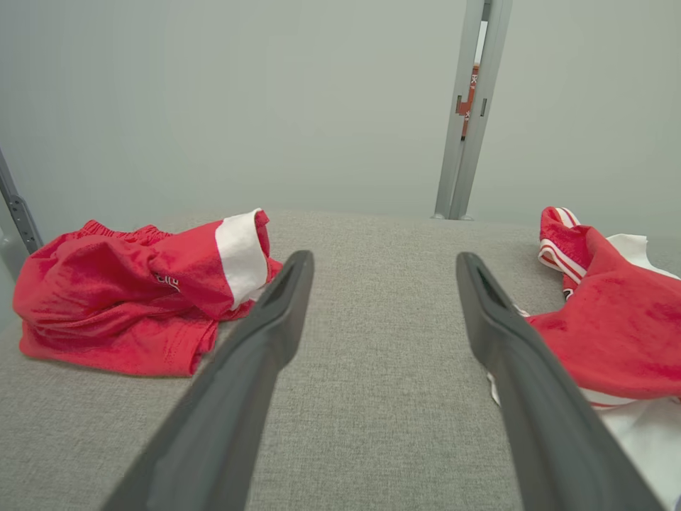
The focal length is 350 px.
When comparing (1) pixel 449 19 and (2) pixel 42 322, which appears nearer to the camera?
(2) pixel 42 322

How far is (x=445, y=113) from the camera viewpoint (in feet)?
2.214

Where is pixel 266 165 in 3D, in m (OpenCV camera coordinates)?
(-0.158, -0.194, 0.758)

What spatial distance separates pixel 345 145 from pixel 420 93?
18.2cm

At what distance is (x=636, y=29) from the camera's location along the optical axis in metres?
0.560

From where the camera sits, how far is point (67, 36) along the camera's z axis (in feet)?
2.141

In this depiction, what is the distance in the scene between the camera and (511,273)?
1.125 ft

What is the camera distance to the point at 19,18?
2.099 feet

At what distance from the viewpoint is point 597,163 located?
68.8 cm

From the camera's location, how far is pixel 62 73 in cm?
68.7

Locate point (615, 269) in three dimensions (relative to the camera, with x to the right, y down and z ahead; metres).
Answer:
(0.200, 0.010, 0.231)

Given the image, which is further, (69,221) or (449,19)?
(69,221)

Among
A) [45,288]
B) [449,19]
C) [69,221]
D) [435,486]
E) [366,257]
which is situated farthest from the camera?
[69,221]

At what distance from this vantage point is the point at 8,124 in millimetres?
746

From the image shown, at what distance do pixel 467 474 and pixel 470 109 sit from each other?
26.12 inches

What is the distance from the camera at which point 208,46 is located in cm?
64.8

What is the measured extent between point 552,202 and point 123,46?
93.5cm

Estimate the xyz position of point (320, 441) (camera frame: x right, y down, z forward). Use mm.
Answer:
(-11, 110, 207)

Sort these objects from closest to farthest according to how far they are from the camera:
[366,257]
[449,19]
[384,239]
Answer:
[366,257] → [384,239] → [449,19]

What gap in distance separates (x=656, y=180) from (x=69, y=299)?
1015mm

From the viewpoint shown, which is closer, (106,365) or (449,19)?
(106,365)

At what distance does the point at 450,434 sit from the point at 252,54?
0.698 m

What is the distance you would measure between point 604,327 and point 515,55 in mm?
607
